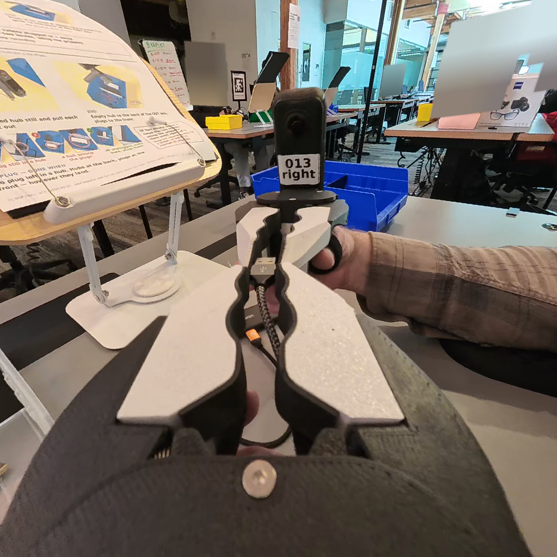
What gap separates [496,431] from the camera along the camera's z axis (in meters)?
0.250

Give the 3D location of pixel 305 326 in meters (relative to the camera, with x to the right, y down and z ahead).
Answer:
(0.008, 0.016, 0.089)

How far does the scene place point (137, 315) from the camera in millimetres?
372

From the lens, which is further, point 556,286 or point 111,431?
point 556,286

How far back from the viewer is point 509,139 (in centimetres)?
144.2

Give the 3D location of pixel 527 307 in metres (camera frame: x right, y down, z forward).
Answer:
(0.234, 0.028, 0.274)

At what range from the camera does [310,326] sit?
0.089m

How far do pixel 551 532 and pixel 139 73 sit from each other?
2.143 ft

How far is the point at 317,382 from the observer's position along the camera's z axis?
0.070 metres

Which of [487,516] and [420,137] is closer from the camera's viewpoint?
[487,516]

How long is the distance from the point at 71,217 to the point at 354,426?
31.1cm

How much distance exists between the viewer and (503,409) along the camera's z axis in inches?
10.55

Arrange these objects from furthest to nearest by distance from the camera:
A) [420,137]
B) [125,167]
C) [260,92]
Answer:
1. [260,92]
2. [420,137]
3. [125,167]

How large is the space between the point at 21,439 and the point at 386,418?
1.098 feet

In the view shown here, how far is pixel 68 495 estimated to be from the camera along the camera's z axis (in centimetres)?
4.6

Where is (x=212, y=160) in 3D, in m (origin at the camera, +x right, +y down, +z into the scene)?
(-0.105, -0.183, 0.428)

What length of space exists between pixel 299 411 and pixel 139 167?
0.345 meters

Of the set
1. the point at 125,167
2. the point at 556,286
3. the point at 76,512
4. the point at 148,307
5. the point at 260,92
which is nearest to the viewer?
the point at 76,512

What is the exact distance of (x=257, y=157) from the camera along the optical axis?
3057mm

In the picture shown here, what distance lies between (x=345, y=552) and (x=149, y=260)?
0.543 meters

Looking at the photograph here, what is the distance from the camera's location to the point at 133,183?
29.8 centimetres

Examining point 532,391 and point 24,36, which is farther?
point 24,36

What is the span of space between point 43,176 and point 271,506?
0.341m
